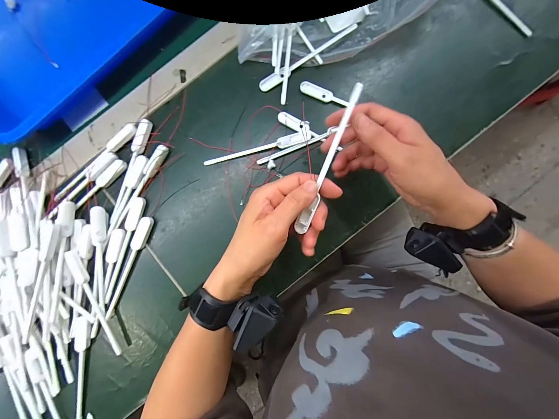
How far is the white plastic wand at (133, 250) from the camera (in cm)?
31.0
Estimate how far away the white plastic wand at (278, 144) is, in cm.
31.2
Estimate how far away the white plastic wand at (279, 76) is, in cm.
31.1
